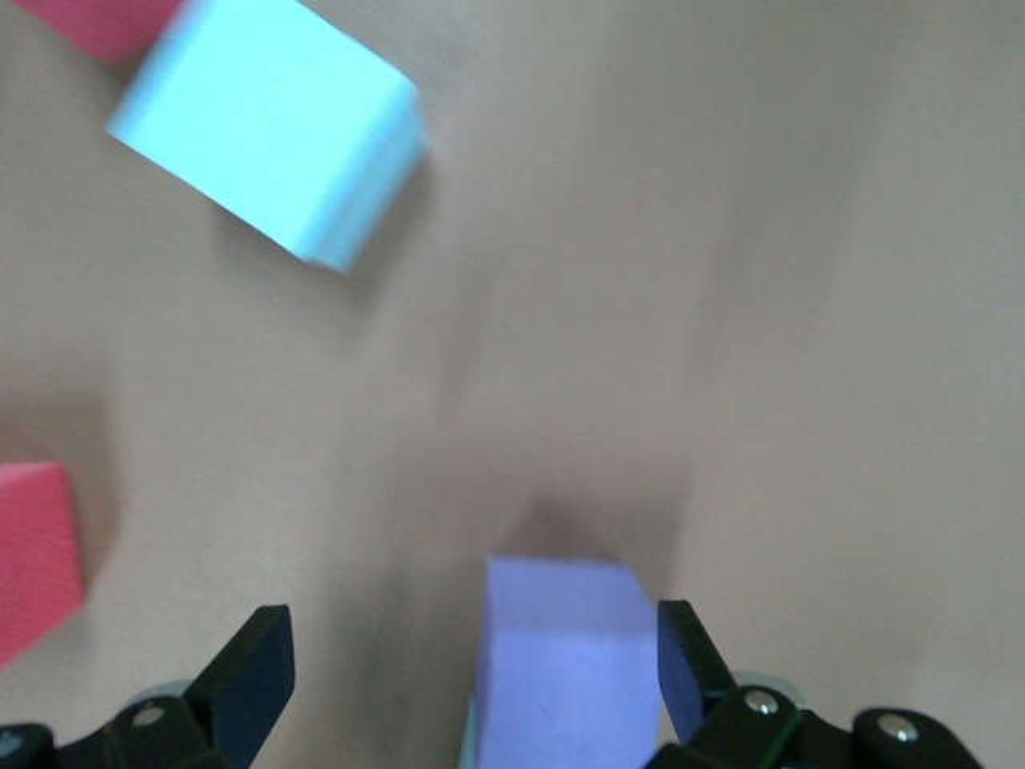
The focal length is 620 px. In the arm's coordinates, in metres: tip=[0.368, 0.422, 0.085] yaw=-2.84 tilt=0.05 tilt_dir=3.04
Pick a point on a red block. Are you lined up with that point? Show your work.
Red block: at (40, 575)
Where the gripper would land: (477, 505)
Offset right in the picture ≈ -0.154 m
Offset up in the picture ≈ -0.012 m
Picture right, in the arm's axes = (cos(yaw), sin(yaw)) = (cos(-2.84), sin(-2.84)) = (-0.955, -0.297)
Picture up, in the arm's axes = (-sin(yaw), cos(yaw)) = (0.297, -0.955)
Move = offset right × picture right + offset up × picture up = -0.154 × (-0.955, -0.297) + (-0.012) × (0.297, -0.955) = (0.144, 0.057) m
Goal = tip + move = (0.368, 0.422) + (0.144, 0.057) = (0.512, 0.479) m
Length of the move = √(0.144² + 0.057²) = 0.155 m
Lined up (within 0.02 m)? 0.155 ≥ 0.02, so no
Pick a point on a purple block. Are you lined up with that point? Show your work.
Purple block: at (567, 696)
Where the gripper would land: (477, 505)
Offset right in the picture ≈ 0.028 m
Offset up in the picture ≈ -0.044 m
Picture right, in the arm's axes = (cos(yaw), sin(yaw)) = (cos(-2.84), sin(-2.84)) = (-0.955, -0.297)
Picture up, in the arm's axes = (-sin(yaw), cos(yaw)) = (0.297, -0.955)
Move = offset right × picture right + offset up × picture up = 0.028 × (-0.955, -0.297) + (-0.044) × (0.297, -0.955) = (-0.040, 0.034) m
Goal = tip + move = (0.368, 0.422) + (-0.040, 0.034) = (0.328, 0.456) m
Length of the move = √((-0.040)² + 0.034²) = 0.052 m
Lined up (within 0.02 m)? 0.052 ≥ 0.02, so no
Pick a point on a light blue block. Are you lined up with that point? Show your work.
Light blue block: at (290, 124)
Where the gripper would land: (477, 505)
Offset right in the picture ≈ -0.049 m
Offset up in the picture ≈ 0.132 m
Picture right, in the arm's axes = (cos(yaw), sin(yaw)) = (cos(-2.84), sin(-2.84)) = (-0.955, -0.297)
Picture up, in the arm's axes = (-sin(yaw), cos(yaw)) = (0.297, -0.955)
Move = offset right × picture right + offset up × picture up = -0.049 × (-0.955, -0.297) + 0.132 × (0.297, -0.955) = (0.086, -0.112) m
Goal = tip + move = (0.368, 0.422) + (0.086, -0.112) = (0.454, 0.310) m
Length of the move = √(0.086² + (-0.112)²) = 0.141 m
Lined up (within 0.02 m)? 0.141 ≥ 0.02, so no
